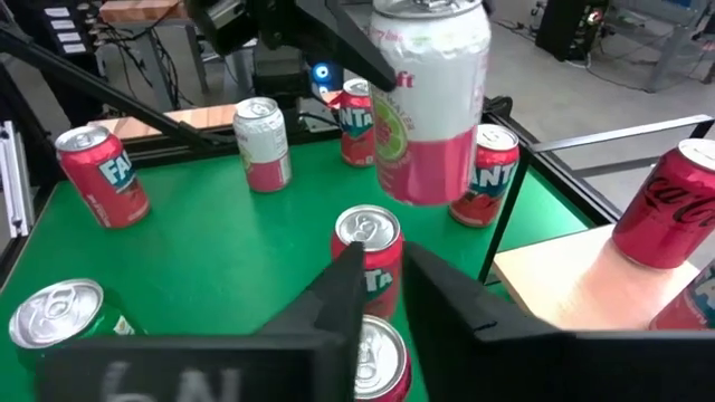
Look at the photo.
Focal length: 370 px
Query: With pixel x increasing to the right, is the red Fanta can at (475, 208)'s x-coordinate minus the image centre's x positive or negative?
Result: Positive.
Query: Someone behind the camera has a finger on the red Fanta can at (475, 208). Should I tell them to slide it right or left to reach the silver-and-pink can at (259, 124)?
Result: Left.
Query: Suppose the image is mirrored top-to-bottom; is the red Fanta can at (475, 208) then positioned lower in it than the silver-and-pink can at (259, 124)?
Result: No.
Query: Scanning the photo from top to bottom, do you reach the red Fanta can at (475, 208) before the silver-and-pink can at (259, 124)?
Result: No.
